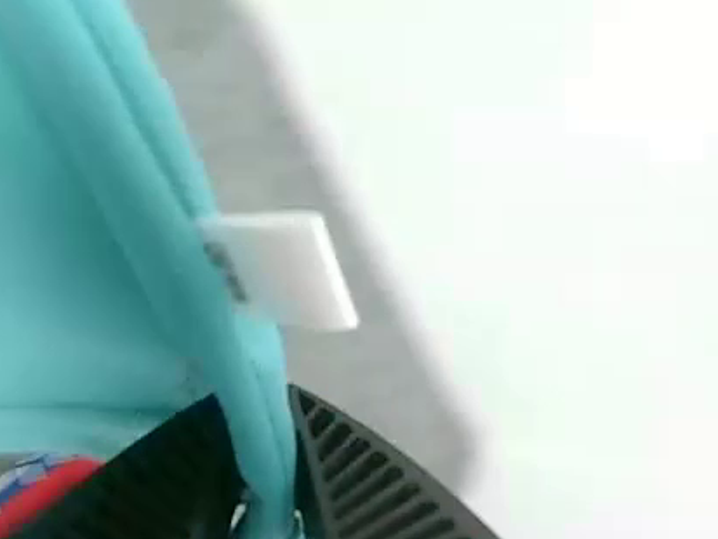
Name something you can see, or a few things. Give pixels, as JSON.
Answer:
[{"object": "white label", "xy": [282, 275]}]

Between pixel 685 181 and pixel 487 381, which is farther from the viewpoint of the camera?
pixel 487 381

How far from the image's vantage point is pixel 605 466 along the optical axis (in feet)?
2.02

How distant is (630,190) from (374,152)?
0.562 ft

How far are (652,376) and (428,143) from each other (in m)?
0.22

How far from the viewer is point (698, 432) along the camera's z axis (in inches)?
22.26

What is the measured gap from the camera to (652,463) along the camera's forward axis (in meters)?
0.59

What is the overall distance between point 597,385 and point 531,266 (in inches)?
4.06

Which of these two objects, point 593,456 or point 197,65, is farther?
point 593,456

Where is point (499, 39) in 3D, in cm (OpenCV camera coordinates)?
(8.5, -13.9, 48.5)

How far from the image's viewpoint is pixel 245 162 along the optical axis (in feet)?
1.61

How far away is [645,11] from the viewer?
0.45 m

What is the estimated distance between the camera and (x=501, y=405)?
0.63 meters

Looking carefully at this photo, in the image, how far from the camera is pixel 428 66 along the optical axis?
0.51 metres

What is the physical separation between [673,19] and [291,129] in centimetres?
23.6

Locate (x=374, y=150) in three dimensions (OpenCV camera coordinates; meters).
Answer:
(0.011, -0.085, 0.563)

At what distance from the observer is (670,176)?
1.600 feet
